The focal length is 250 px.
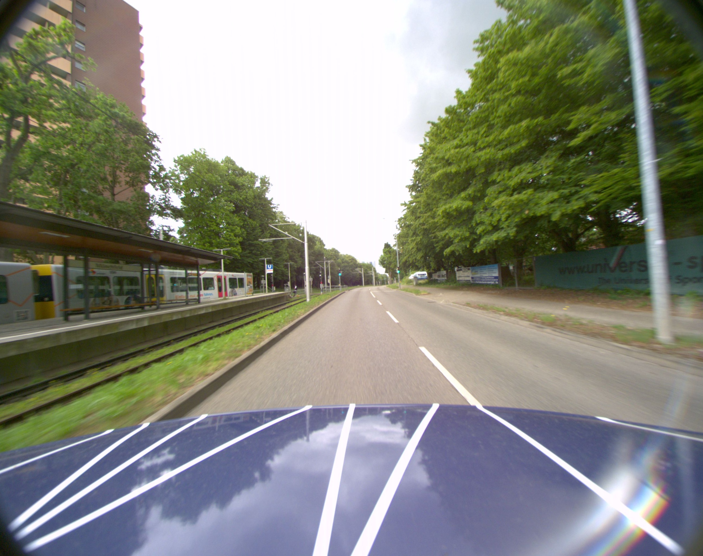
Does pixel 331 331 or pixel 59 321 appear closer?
pixel 331 331

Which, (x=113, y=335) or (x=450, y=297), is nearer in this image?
(x=113, y=335)

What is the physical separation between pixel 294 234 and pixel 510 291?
48695 millimetres

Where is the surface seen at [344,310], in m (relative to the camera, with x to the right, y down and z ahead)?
(-0.44, 1.57, 12.89)

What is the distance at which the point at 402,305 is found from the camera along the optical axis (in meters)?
14.7

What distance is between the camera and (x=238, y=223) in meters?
34.3

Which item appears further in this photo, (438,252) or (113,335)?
(438,252)

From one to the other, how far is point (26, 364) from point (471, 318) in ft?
44.3

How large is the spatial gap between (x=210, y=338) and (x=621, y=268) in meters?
17.1

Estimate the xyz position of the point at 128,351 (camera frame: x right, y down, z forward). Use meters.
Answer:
(-8.22, 2.59, 9.06)

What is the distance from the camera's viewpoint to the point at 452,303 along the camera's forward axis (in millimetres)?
14270

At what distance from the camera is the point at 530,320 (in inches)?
304

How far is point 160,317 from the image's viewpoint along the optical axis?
10.0m

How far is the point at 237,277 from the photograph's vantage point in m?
26.3

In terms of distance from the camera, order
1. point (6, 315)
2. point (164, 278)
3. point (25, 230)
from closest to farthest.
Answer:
point (25, 230), point (6, 315), point (164, 278)

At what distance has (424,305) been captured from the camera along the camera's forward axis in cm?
1439

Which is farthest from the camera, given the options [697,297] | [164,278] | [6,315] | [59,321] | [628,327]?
[164,278]

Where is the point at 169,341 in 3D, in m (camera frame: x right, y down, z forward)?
(-7.85, 2.58, 10.56)

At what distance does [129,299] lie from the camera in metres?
14.7

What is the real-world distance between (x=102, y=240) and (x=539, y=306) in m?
17.3

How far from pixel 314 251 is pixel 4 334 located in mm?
59536

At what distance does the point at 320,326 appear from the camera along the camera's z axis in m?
9.01

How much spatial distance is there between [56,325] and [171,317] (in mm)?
3908
